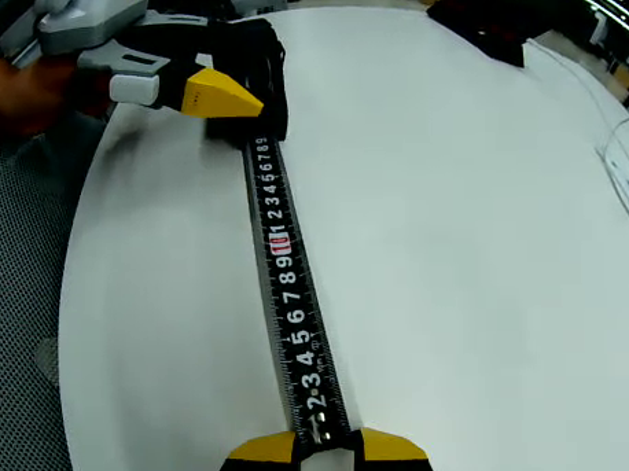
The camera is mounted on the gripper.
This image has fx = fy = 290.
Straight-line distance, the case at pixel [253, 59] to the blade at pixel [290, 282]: 15.0cm.
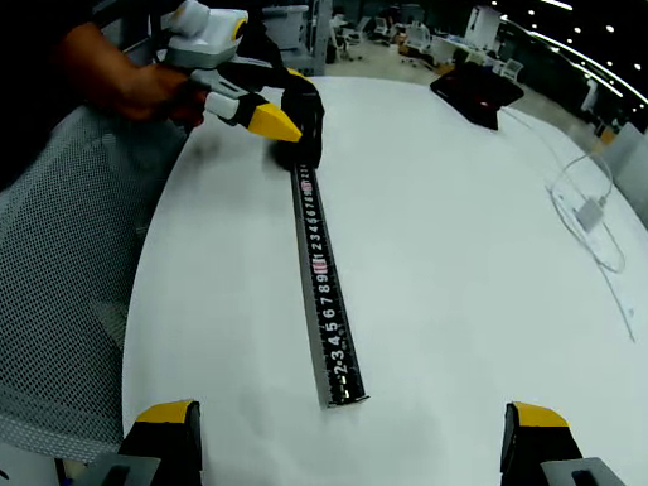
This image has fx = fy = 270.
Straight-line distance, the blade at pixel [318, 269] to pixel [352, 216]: 7.2cm.
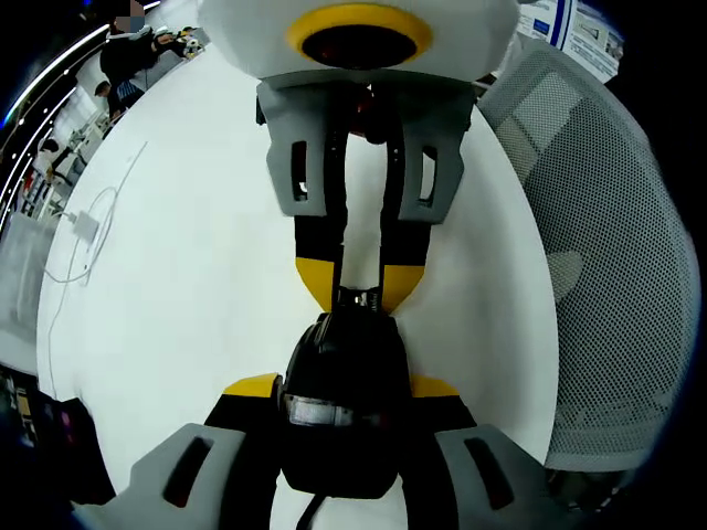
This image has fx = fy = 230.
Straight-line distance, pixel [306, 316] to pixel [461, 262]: 12.4cm.
